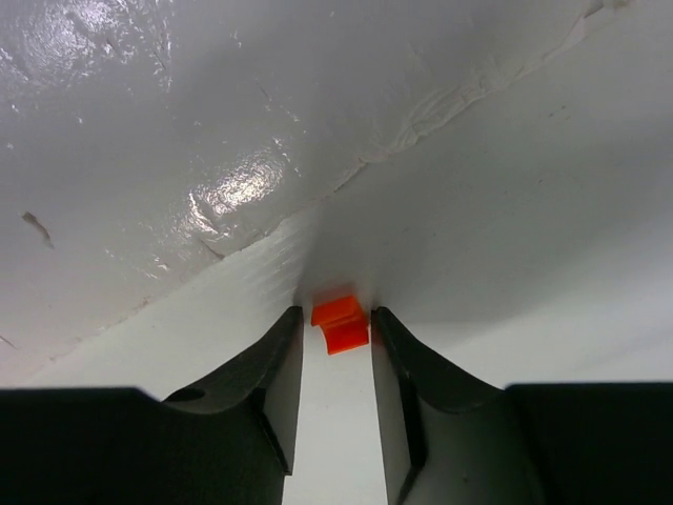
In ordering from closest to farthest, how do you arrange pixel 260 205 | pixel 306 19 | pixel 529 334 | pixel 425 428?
1. pixel 425 428
2. pixel 306 19
3. pixel 260 205
4. pixel 529 334

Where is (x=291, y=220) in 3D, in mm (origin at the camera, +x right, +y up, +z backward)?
(-16, 11, -127)

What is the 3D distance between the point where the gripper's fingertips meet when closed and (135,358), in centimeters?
8.1

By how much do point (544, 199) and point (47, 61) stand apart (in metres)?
0.14

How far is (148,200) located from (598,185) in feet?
0.44

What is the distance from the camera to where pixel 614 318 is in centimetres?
14.6

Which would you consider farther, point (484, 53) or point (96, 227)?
point (96, 227)

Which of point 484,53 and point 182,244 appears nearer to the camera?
point 484,53

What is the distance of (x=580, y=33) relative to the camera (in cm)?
9.7

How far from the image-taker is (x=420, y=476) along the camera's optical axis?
0.234 ft

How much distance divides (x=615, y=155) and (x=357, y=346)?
0.10 metres

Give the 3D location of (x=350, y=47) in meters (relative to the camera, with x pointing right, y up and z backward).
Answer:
(0.002, 0.051, -0.099)

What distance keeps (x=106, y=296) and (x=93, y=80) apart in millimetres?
70

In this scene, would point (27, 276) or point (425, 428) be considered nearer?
point (425, 428)

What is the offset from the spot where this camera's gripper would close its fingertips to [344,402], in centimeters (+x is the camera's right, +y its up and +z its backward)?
(0.3, -3.8, -2.0)

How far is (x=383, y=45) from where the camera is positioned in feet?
0.32

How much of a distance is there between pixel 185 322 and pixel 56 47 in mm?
91

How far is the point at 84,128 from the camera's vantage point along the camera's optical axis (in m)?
0.11

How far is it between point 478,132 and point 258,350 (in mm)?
83

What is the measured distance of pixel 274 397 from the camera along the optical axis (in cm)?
9.2

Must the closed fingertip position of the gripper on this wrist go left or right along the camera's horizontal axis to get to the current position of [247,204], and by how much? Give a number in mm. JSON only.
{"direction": "left", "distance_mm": 26}

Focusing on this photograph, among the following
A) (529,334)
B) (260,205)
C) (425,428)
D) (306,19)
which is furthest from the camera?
(529,334)

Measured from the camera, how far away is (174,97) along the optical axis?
0.10 metres

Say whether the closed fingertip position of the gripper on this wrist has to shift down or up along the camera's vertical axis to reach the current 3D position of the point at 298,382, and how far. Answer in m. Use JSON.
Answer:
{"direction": "down", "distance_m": 0.021}

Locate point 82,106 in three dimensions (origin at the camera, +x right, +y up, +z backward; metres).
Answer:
(-0.068, 0.039, -0.107)

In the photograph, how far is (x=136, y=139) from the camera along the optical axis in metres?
0.11

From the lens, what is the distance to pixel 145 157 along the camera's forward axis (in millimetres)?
114
